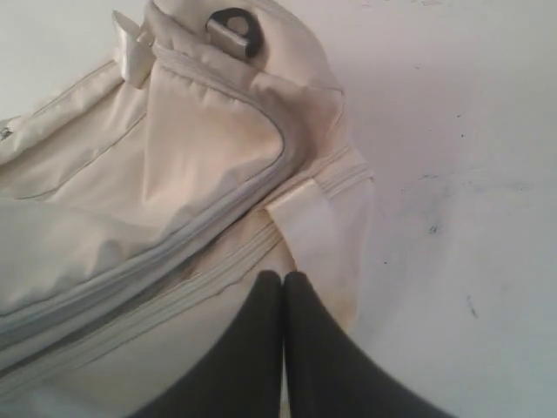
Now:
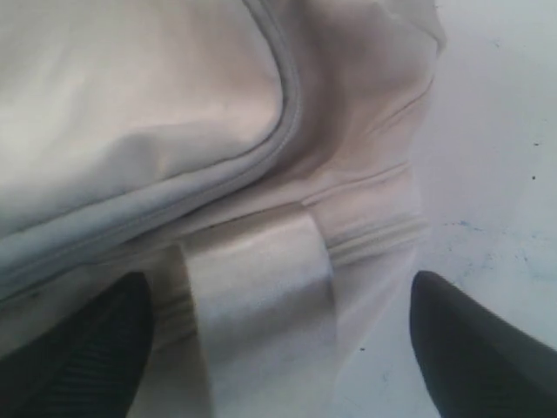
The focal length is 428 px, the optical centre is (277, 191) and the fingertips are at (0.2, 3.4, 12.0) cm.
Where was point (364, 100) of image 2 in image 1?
[319, 127]
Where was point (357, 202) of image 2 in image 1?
[329, 168]
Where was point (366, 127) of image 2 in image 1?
[325, 137]
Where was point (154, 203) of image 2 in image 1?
[243, 191]
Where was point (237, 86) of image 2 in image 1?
[261, 139]
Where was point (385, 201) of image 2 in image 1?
[342, 161]
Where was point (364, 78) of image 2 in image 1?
[315, 118]
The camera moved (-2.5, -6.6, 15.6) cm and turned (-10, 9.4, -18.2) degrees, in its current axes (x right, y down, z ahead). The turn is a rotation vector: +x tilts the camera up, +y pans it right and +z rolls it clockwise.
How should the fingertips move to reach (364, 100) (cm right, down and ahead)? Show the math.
In image 1: (319, 127)
Lens distortion: small
With the camera's turn undone = (319, 127) rotated by (10, -9.4, 18.2) degrees = (280, 56)
Parallax in x = 280 - 364 = -84 px
Pixels from centre = 280 - 277 = 3 px
Depth = (focal length * move right - pixels from centre * move ahead) / parallax = (428 * (-2.5) - 3 * 15.6) / (-84) = (-1070 - 46.8) / (-84) = -1116.8 / (-84) = 13.3 cm
Right of the camera = (x - centre x) * depth / focal length = (364 - 277) * 13.3 / 428 = 2.7 cm
Down from the camera = (y - centre y) * depth / focal length = (100 - 191) * 13.3 / 428 = -2.8 cm
Offset = (right, down, depth) - fingertips = (2.7, -2.8, 13.3) - (0.2, 3.4, 12.0) = (2.5, -6.2, 1.3) cm
Between the fingers? no
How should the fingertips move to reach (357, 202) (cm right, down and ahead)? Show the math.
In image 1: (329, 168)
Lens distortion: small
With the camera's turn undone = (329, 168) rotated by (10, -9.4, 18.2) degrees = (276, 100)
Parallax in y = 100 - 202 = -102 px
Pixels from centre = 100 - 191 = -91 px
Depth = (focal length * move down - pixels from centre * move ahead) / parallax = (428 * (-6.6) - (-91) * 15.6) / (-102) = (-2824.8 - (-1419.6)) / (-102) = -1405.2 / (-102) = 13.8 cm
Right of the camera = (x - centre x) * depth / focal length = (357 - 277) * 13.8 / 428 = 2.6 cm
Down from the camera = (y - centre y) * depth / focal length = (202 - 191) * 13.8 / 428 = 0.4 cm
Offset = (right, down, depth) - fingertips = (2.6, 0.4, 13.8) - (0.2, 3.4, 12.0) = (2.4, -3.0, 1.8) cm
Between the fingers? no
